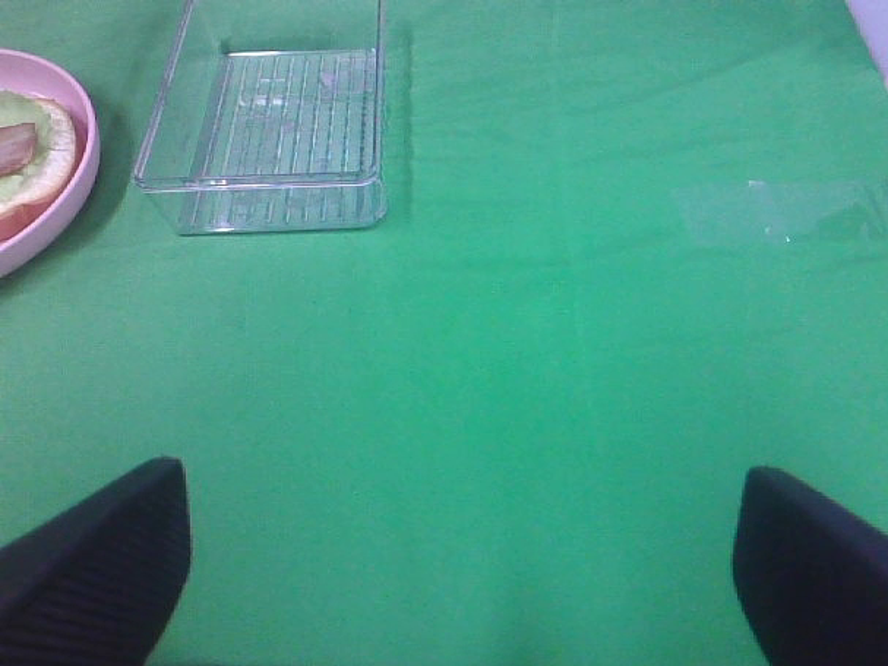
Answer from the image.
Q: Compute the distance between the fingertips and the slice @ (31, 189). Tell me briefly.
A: Something like 40.8 cm.
